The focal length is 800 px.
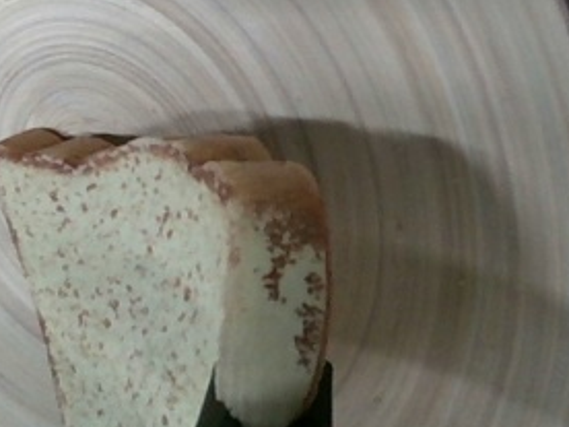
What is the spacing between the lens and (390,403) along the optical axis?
21.3 centimetres

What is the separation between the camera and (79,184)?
0.202 meters

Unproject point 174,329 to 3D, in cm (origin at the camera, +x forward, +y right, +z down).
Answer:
(19.3, -2.6, 2.6)

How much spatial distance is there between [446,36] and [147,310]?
0.096m

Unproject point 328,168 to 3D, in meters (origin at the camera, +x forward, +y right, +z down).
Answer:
(0.199, 0.011, -0.012)

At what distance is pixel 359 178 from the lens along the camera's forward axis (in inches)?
7.67

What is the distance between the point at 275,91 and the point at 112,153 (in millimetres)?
42

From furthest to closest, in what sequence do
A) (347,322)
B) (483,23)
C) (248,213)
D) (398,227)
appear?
(347,322) → (398,227) → (483,23) → (248,213)

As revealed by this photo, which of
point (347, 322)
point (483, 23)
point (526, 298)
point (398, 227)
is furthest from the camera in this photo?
point (347, 322)

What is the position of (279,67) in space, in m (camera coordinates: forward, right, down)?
(0.194, -0.001, -0.036)

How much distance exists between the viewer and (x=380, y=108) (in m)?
0.181

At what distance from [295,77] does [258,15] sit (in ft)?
0.057

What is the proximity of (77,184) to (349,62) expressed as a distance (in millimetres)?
75

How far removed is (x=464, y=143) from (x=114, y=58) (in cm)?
10.3

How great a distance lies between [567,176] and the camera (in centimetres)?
15.2

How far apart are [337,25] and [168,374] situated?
9.4 cm

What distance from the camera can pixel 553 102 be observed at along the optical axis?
0.480 ft

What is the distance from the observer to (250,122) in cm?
20.7

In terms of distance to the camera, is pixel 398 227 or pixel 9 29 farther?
pixel 9 29

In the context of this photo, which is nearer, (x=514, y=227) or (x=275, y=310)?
(x=275, y=310)

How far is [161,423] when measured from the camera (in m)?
0.212

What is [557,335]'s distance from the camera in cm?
16.9

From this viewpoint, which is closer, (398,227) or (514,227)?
(514,227)
